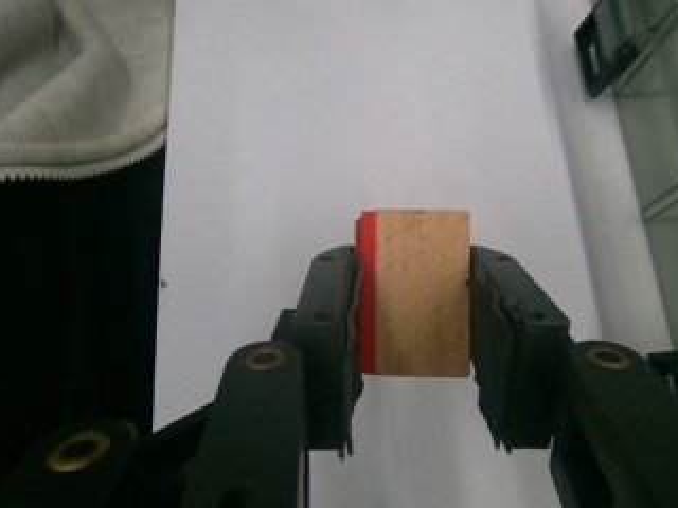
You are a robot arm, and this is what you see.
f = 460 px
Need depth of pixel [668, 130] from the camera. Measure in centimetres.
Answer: 12.8
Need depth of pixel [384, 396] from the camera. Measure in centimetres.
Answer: 14.5
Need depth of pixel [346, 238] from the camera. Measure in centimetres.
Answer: 15.9
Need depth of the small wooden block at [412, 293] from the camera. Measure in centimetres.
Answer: 8.1
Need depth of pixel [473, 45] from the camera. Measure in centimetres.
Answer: 17.3
